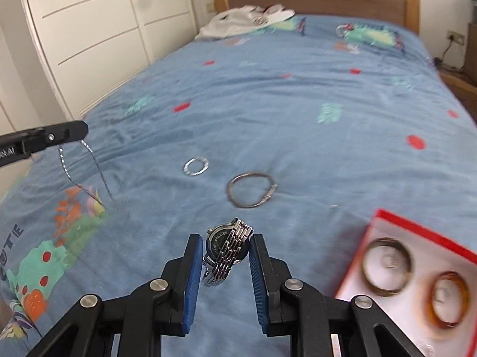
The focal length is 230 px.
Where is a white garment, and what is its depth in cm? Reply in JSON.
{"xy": [246, 19], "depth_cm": 114.1}
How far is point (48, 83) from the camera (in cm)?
84.8
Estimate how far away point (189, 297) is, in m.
0.076
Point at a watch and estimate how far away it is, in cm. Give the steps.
Location: (227, 243)
Opposite edges: (222, 281), (232, 220)
Span in the image = √((232 - 222)² + (281 - 220)²) = 62 px
Actual span ≈ 3.2 cm
Depth = focal length × actual span / span in the image = 230 × 3.2 / 62 = 11.9 cm
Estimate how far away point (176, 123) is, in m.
0.500
